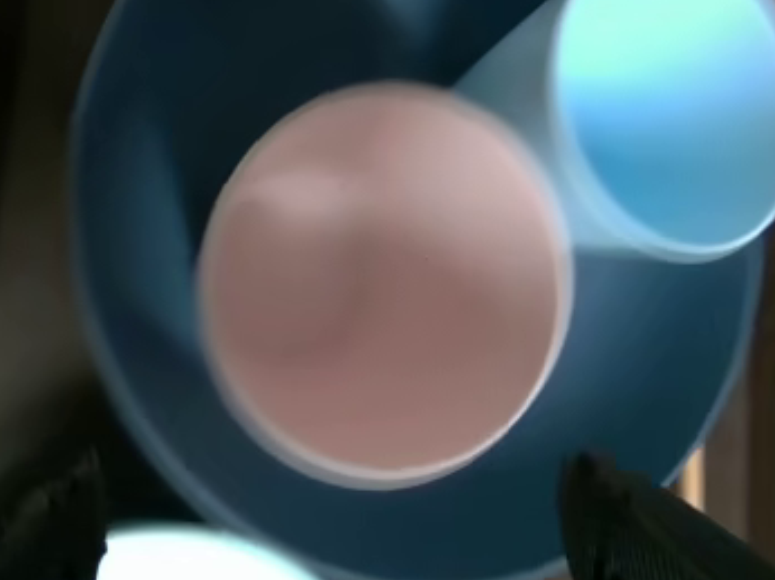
- Would lining up on the cup @ column 646, row 81 mean heading right?
- Yep.
- what's the forward distance to the cup @ column 646, row 81 from the fingertips along the tool axis
- The cup @ column 646, row 81: 12.7cm.
- Given the wrist camera frame, should the end effector be moved up or down to point directly at the cup @ column 646, row 81?
- I'd say up.
